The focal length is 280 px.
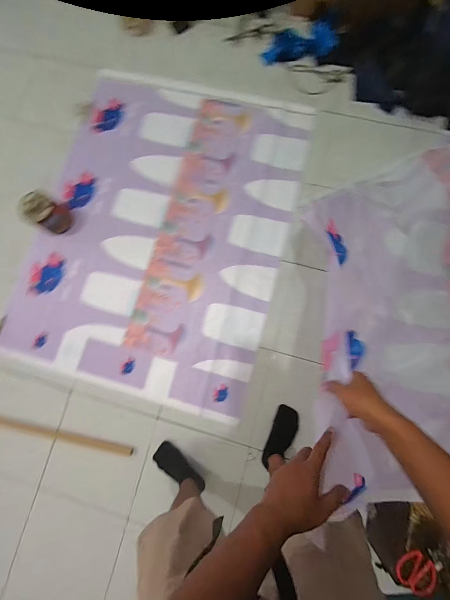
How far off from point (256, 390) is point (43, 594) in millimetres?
1170

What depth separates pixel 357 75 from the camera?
134.7 cm

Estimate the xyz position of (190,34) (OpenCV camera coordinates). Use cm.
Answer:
(-17.6, -133.3, 139.7)

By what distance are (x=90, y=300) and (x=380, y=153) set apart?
55.43 inches

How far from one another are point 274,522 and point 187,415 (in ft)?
2.893

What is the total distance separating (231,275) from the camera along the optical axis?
1231mm

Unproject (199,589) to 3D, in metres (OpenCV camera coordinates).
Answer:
(-0.028, 0.317, 0.304)

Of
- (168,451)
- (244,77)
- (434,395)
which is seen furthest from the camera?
(244,77)

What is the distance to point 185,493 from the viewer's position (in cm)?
92.9

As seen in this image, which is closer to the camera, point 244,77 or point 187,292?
point 187,292

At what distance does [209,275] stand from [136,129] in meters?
0.880

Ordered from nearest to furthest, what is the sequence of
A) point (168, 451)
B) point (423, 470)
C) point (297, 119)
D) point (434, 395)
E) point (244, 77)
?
point (423, 470)
point (434, 395)
point (168, 451)
point (297, 119)
point (244, 77)

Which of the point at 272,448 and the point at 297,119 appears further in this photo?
the point at 297,119

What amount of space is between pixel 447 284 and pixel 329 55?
4.139ft

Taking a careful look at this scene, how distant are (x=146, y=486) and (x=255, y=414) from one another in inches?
20.64

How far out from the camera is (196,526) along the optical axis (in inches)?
25.10

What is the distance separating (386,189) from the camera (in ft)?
3.722

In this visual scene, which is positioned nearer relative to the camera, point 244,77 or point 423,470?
point 423,470

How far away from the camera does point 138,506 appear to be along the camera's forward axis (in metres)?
1.120

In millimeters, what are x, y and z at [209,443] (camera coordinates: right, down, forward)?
(-65, 608, 1180)

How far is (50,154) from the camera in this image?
4.633ft

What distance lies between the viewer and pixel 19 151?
1382 millimetres

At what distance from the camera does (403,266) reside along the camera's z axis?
81.8cm
